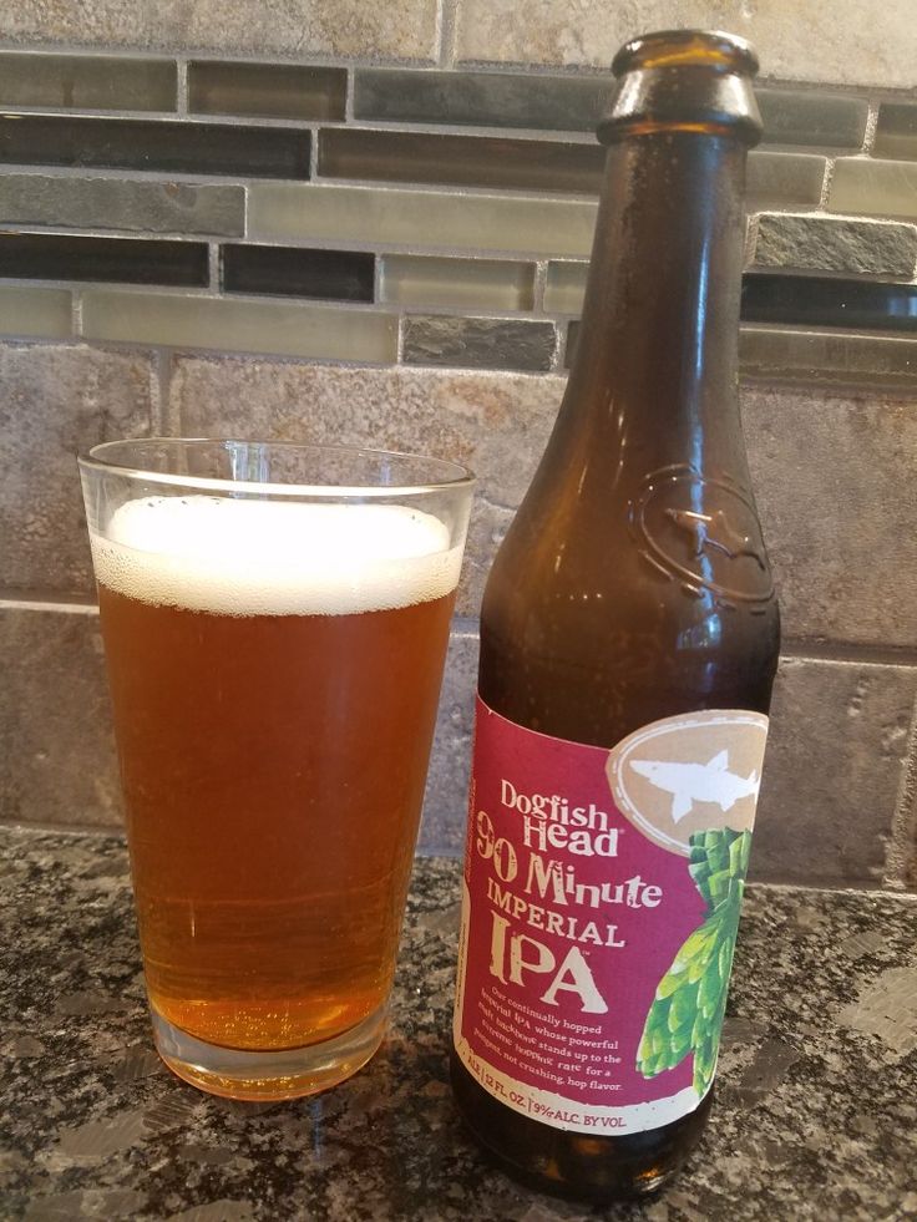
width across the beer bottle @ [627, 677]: 2.3 inches
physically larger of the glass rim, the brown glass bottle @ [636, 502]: the brown glass bottle
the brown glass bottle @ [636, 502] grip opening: 1.9 inches
